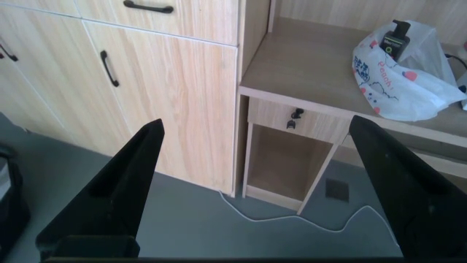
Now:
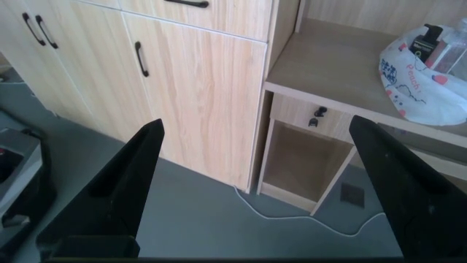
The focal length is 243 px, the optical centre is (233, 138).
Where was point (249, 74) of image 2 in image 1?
[223, 79]
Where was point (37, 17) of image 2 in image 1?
out of view
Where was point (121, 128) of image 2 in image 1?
[97, 140]
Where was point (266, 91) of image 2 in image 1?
[241, 96]
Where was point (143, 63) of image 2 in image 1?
[111, 72]
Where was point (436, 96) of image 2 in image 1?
[408, 92]
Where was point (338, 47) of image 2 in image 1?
[312, 46]
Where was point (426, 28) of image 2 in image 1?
[395, 24]
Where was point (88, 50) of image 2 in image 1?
[52, 61]
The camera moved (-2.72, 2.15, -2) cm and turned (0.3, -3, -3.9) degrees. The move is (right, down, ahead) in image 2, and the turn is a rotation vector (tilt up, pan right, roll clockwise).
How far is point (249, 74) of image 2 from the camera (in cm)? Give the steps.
Same point in image 1: (223, 79)
Lens distortion: small
Corrected for the turn = (223, 79) rotated by (-0.3, 3, 3.9) degrees = (240, 80)
Parallax in x = 240 - 249 = -9 px, too small to triangulate
Depth by eye ≈ 64.0 cm
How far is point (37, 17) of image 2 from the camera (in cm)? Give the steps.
Same point in image 1: out of view, so can't triangulate
Depth by eye ≈ 80.7 cm
